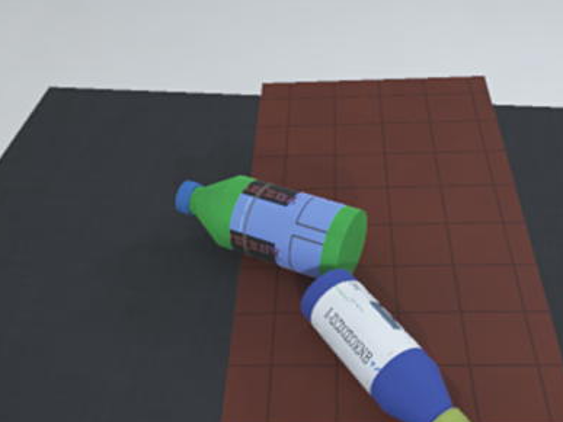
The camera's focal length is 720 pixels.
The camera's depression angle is 44 degrees.
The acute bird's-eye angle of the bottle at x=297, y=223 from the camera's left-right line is 27 degrees.
